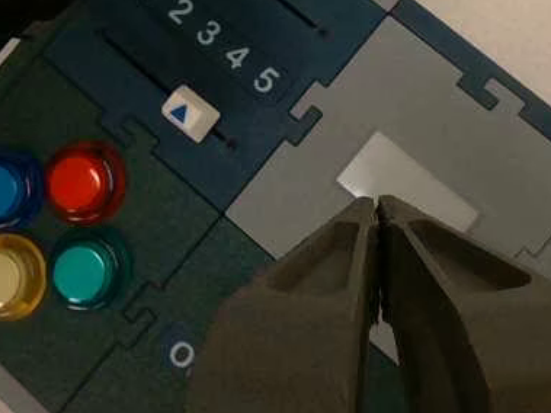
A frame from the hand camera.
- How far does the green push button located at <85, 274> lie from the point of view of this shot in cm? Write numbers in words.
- twenty-three centimetres
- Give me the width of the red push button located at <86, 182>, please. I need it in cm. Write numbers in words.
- three centimetres
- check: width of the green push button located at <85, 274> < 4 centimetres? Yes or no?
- yes
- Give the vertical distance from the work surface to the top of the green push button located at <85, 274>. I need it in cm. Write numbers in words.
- nine centimetres
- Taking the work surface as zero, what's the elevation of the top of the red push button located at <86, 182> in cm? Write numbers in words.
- ten centimetres
